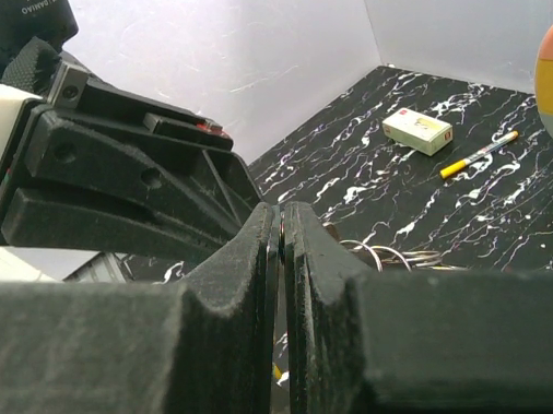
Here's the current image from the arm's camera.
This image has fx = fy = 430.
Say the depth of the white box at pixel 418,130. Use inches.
Somewhere near 28.3 inches.
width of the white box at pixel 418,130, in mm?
Best guess: 58 millimeters.
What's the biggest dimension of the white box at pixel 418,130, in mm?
Probably 115 millimeters.
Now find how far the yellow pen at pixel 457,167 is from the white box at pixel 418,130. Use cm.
Somewhere around 9.6 centimeters.
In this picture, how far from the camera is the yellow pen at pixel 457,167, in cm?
I'd estimate 65.8 centimeters.
